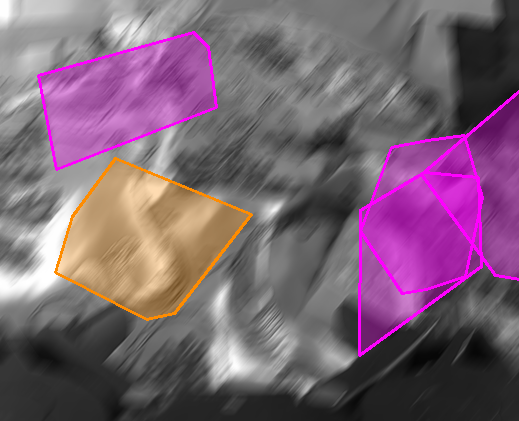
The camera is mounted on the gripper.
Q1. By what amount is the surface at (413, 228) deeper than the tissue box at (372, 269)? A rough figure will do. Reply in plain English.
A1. The distance from the camera to the surface at (413, 228) exceeds that to the tissue box at (372, 269) by 110 millimetres.

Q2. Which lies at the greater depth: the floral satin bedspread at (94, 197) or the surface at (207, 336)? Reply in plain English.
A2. Given the floral satin bedspread at (94, 197) and the surface at (207, 336), the farther one from the lens is the floral satin bedspread at (94, 197).

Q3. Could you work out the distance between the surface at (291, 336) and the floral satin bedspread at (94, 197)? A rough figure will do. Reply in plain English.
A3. The vector from the surface at (291, 336) to the floral satin bedspread at (94, 197) has a length of 164 millimetres.

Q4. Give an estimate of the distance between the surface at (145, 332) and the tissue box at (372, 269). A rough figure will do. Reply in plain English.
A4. distance from the surface at (145, 332) to the tissue box at (372, 269) is roughly 159 millimetres

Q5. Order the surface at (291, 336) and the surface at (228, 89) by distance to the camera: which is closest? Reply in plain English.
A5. Checking the surface at (291, 336) against the surface at (228, 89), the one with less depth is the surface at (291, 336).

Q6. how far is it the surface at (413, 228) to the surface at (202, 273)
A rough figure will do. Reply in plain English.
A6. The real-world distance between the surface at (413, 228) and the surface at (202, 273) is approximately 244 millimetres.

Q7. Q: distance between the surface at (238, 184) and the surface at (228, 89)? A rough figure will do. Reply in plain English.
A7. As the crow flies, the surface at (238, 184) to the surface at (228, 89) is 264 millimetres.

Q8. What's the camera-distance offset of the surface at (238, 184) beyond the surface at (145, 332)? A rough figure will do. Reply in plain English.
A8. The front-to-back separation from the surface at (145, 332) back to the surface at (238, 184) is 216 millimetres.

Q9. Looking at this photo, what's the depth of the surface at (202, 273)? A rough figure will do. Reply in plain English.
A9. The z-distance from the camera to the surface at (202, 273) is 218 millimetres.

